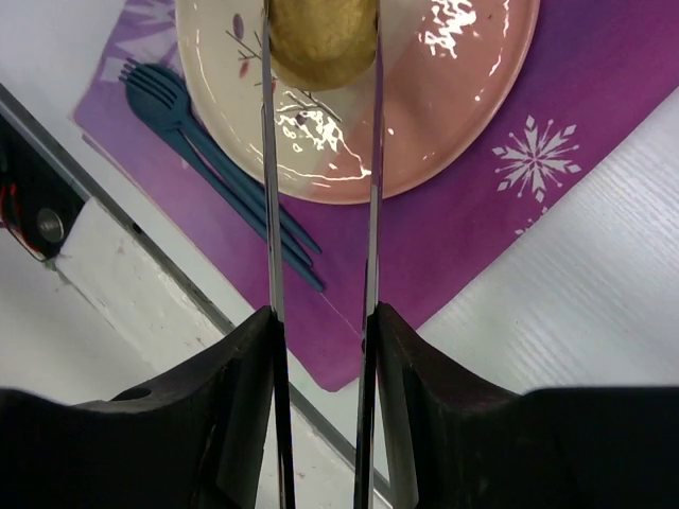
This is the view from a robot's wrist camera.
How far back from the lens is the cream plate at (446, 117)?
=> 223 mm
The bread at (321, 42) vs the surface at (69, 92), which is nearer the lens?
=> The bread at (321, 42)
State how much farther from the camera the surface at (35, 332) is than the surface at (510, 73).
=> 225 mm
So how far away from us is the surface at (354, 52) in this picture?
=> 203 mm
